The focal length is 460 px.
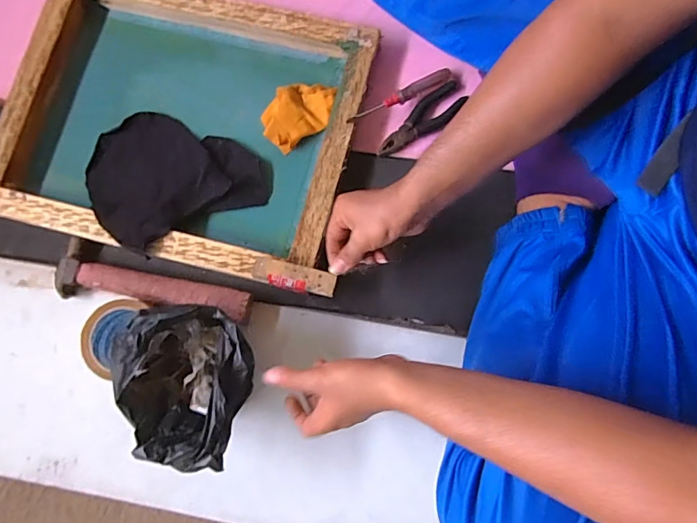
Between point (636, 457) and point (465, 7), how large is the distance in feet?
1.644

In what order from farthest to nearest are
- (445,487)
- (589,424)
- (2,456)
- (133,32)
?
(133,32)
(2,456)
(445,487)
(589,424)

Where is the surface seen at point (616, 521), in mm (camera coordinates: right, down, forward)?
(189, 183, 327)

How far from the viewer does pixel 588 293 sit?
49.4 centimetres

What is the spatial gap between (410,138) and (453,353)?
0.295 metres

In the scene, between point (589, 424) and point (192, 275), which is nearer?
point (589, 424)

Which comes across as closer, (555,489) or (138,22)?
(555,489)

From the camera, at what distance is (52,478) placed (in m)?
0.589

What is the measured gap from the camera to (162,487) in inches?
23.21

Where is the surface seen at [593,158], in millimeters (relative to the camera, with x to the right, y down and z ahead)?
(276, -116, 518)

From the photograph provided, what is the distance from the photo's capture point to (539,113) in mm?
428

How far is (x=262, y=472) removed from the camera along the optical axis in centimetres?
59.1

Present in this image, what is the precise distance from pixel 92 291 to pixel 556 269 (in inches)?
23.26

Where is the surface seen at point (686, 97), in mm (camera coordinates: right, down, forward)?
(307, -148, 415)

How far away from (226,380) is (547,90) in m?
0.428

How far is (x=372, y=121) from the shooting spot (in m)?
0.658

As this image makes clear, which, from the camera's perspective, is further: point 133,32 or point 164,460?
point 133,32

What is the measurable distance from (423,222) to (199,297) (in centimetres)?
30.3

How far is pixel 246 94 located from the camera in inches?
26.18

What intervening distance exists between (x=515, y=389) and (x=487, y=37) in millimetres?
415

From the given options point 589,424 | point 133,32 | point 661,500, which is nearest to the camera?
point 661,500

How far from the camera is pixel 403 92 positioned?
63.0 centimetres

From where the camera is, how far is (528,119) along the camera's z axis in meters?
0.433
